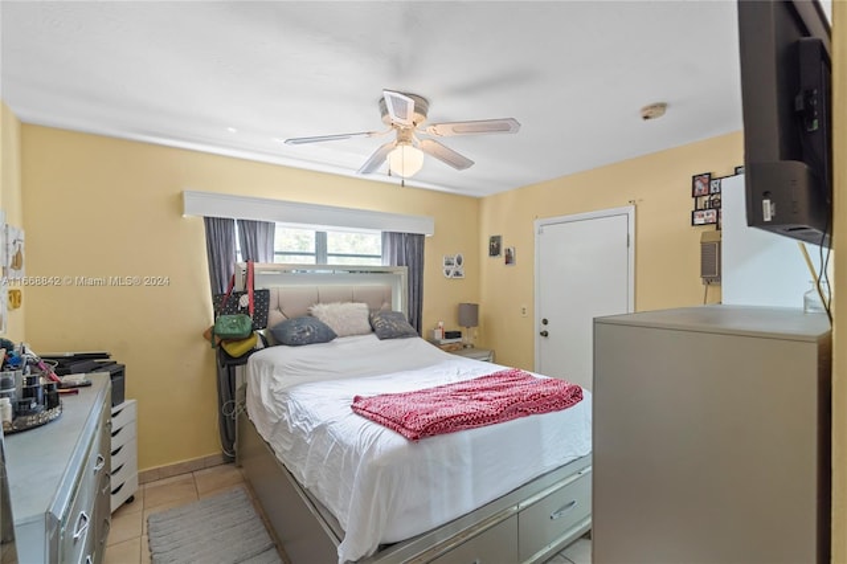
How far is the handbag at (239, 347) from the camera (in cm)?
292.0
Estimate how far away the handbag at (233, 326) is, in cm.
288.3
